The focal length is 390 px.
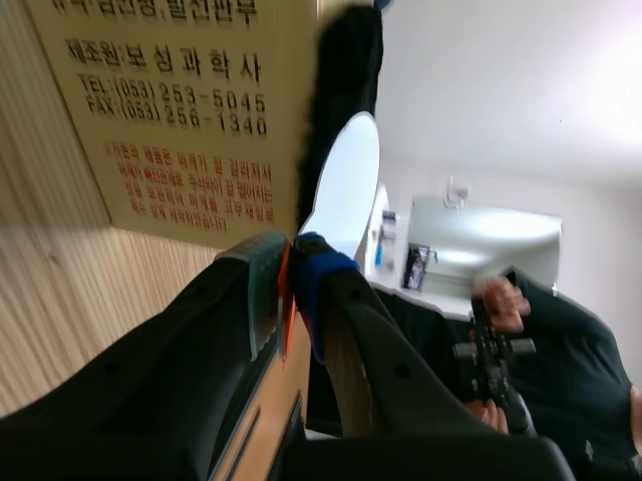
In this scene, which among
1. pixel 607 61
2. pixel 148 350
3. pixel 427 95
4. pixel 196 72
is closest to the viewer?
pixel 148 350

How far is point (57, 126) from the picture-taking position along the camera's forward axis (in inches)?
5.90

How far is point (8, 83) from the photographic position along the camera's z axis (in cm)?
13.0

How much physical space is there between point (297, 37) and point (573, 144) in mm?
2265

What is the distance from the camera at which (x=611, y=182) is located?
2290 mm

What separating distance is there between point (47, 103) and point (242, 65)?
81 millimetres

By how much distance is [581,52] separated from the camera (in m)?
1.346

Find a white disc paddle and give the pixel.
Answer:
[346,184]

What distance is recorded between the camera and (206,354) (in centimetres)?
7.9

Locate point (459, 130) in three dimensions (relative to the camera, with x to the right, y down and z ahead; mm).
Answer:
(699, -568, 2061)

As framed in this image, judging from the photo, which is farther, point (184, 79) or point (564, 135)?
point (564, 135)

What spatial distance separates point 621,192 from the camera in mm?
2390

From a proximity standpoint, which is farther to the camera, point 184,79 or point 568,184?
point 568,184

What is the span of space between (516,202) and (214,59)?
2724mm

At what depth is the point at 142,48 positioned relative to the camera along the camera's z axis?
127 millimetres

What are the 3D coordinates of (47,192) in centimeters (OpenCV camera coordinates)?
(-10.9, -1.8, 15.1)

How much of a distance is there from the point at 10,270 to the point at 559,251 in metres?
2.833

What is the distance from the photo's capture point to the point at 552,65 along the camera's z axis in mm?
1437
